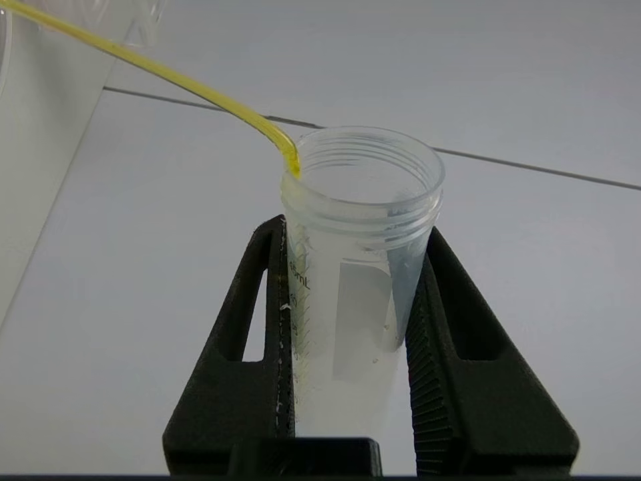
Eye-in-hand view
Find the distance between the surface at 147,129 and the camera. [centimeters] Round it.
Approximately 38 centimeters.

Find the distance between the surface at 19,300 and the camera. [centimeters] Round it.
Approximately 31 centimeters.

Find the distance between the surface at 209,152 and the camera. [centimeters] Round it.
Approximately 38 centimeters.

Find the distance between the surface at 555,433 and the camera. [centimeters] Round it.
Approximately 9 centimeters.

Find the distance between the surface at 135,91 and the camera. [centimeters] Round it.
Approximately 39 centimeters.

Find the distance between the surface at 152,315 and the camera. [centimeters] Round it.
Approximately 31 centimeters.

